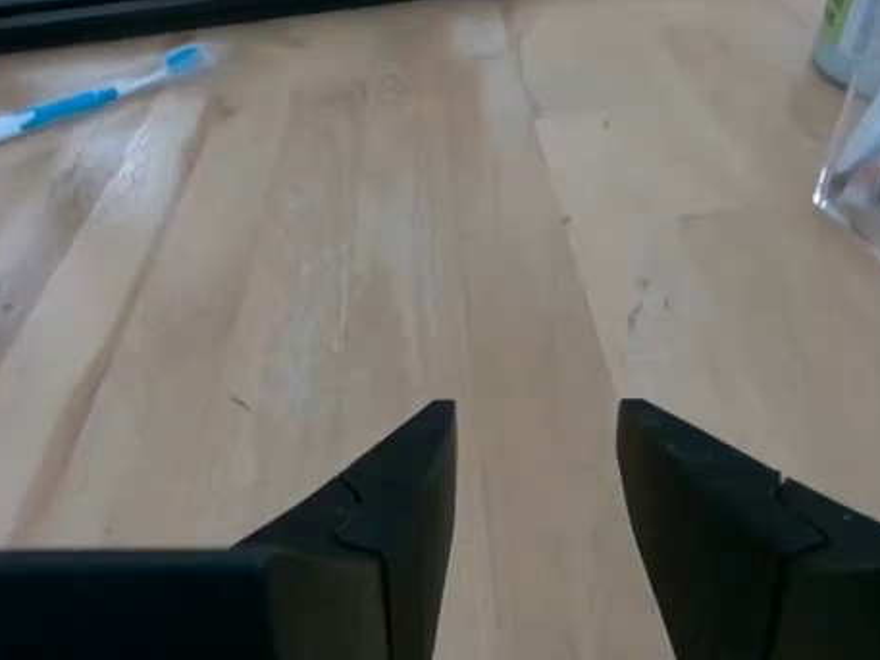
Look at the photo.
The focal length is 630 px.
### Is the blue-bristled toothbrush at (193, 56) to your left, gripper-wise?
yes

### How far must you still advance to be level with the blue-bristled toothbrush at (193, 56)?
38.4 centimetres

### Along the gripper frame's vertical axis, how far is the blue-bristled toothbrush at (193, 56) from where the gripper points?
7.4 centimetres up

